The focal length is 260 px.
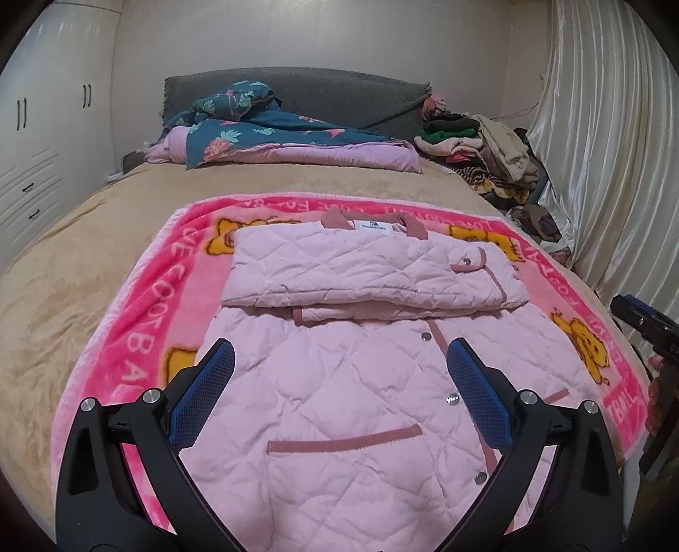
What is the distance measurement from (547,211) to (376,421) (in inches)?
73.83

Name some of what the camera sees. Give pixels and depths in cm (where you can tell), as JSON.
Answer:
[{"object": "bed", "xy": [63, 263]}, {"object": "jacket", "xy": [339, 403], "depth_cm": 22.9}]

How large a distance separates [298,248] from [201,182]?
758 mm

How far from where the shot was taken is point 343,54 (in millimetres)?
1592

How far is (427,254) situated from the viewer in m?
0.404

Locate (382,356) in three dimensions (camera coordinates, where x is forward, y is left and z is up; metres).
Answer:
(0.283, -0.050, -0.098)

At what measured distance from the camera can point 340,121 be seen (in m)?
1.732

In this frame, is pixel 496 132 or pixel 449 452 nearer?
pixel 449 452

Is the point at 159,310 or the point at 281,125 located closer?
the point at 159,310

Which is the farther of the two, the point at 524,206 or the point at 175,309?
the point at 524,206

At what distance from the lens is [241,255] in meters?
0.368

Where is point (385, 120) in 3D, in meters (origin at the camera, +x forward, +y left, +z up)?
(1.769, -0.363, 1.167)

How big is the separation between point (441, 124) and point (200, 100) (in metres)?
1.601

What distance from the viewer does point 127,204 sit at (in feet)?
2.264

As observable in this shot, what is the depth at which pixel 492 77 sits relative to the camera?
169.5 cm

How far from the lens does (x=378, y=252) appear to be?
38.9 centimetres

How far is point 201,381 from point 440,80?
258.7 cm

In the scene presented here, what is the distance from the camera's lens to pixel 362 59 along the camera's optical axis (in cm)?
163.1
